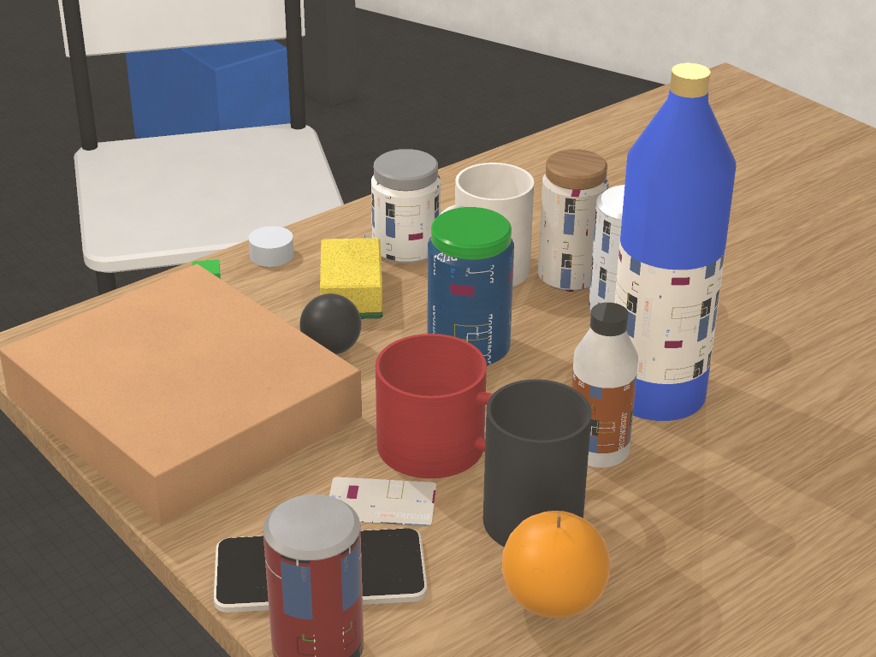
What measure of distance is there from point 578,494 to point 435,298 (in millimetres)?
267

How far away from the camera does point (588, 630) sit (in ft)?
3.697

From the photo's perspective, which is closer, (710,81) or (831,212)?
(831,212)

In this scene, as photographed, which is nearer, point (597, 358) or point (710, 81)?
point (597, 358)

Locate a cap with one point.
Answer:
(271, 246)

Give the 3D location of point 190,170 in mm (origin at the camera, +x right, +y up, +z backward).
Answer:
(-436, 278, -2697)

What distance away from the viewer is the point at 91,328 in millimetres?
1360

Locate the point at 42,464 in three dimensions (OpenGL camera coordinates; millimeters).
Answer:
(-708, -243, -2744)

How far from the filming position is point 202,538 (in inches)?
47.54

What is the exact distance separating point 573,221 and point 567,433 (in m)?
0.310

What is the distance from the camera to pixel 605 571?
3.648ft

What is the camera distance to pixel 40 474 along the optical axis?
2.721 meters

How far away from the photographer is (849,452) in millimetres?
1303

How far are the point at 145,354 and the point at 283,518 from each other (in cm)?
33.8

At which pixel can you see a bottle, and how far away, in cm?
(607,382), 123.5 cm

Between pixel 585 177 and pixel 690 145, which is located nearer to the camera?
pixel 690 145

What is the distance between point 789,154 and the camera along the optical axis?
1.756 m

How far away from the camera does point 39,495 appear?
8.767 ft

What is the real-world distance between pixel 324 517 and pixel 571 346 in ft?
1.482
